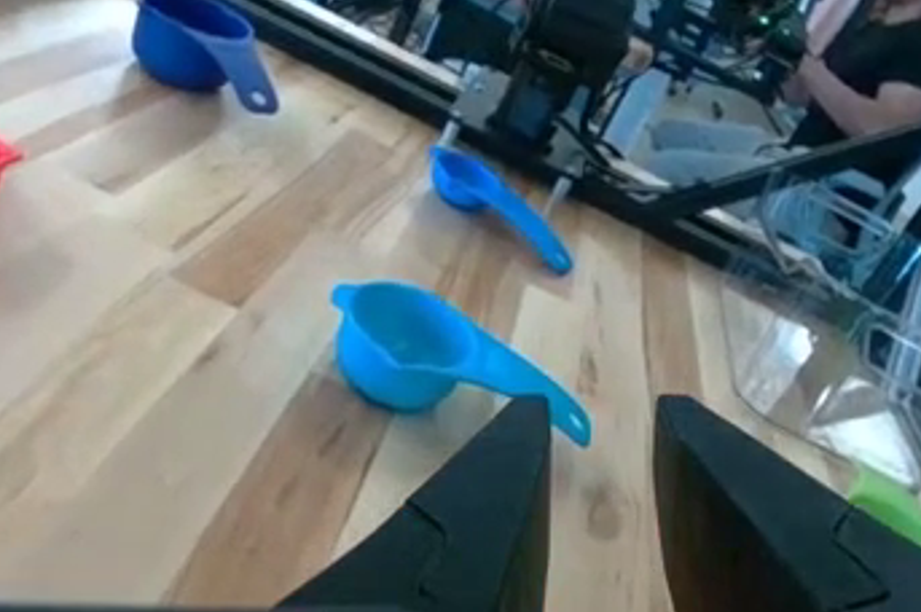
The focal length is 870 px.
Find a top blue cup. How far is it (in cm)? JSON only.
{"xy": [194, 38], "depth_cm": 56.4}
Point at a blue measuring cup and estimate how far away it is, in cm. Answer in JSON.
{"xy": [468, 186], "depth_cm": 62.8}
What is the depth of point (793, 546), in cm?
6.8
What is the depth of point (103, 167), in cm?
46.7
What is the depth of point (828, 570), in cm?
6.4
